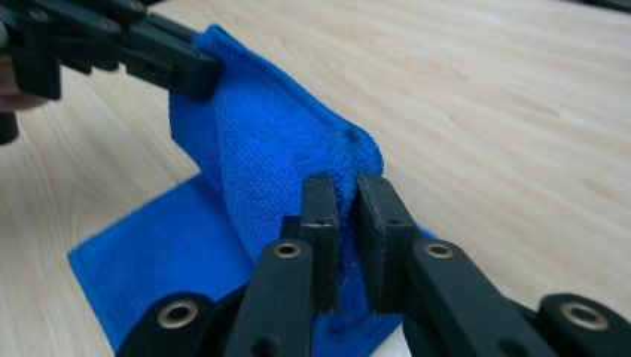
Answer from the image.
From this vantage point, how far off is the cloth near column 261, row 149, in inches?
roughly 5.1 inches
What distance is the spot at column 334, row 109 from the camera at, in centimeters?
roughly 26.0 centimeters
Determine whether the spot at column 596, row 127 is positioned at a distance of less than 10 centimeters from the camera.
no
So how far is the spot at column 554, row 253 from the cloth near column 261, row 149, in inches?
roughly 6.2 inches
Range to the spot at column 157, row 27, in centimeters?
roughly 15.3 centimeters
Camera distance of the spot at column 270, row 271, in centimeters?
roughly 6.1 centimeters
